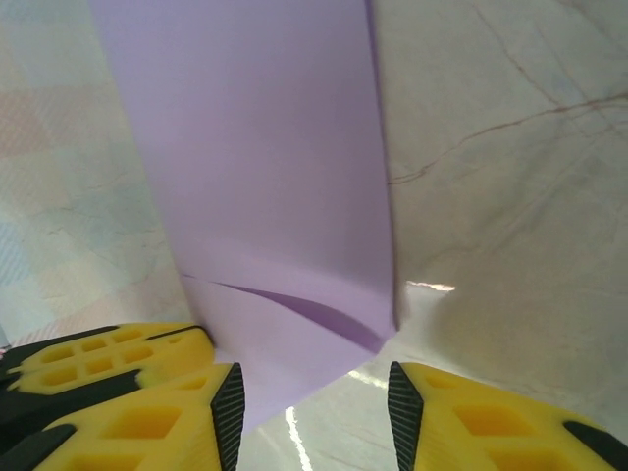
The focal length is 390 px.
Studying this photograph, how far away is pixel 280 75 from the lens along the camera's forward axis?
0.096 m

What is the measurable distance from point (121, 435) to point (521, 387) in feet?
0.277

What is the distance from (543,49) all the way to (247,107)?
7.1 centimetres

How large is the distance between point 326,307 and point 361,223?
0.033 metres

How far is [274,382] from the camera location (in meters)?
0.151

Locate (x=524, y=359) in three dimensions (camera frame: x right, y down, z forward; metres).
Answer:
(0.048, 0.027, 0.085)

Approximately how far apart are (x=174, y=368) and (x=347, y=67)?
4.50 inches

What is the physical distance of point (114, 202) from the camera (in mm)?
177

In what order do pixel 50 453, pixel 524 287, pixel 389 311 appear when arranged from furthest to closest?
pixel 389 311 → pixel 524 287 → pixel 50 453

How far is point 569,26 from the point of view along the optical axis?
0.060m

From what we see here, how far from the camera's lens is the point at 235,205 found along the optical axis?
0.412 feet

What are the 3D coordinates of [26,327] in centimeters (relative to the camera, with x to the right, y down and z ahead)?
(-30.5, 9.7, 41.2)

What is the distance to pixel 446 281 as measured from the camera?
90 millimetres

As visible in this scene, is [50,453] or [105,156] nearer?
[50,453]

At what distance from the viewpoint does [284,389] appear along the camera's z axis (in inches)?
5.87

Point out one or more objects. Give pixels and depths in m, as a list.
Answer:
- sheet (265,158): 0.110 m

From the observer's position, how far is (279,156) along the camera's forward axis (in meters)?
0.106

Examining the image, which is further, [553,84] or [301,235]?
[301,235]
